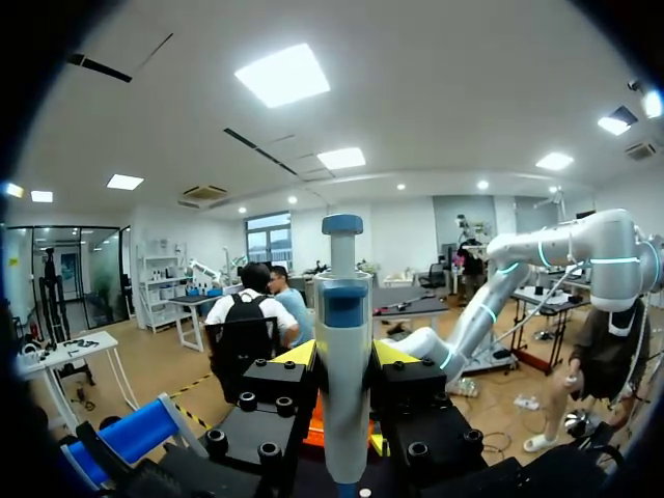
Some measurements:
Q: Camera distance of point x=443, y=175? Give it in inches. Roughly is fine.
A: 140 inches.
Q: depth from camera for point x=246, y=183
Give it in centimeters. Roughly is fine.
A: 349 centimeters.
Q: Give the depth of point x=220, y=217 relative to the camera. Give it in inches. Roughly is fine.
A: 199 inches.
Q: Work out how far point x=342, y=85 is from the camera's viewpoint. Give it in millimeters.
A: 1443 millimeters.
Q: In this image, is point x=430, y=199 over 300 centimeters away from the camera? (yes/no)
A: Yes.
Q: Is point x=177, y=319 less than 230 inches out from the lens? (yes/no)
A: Yes.
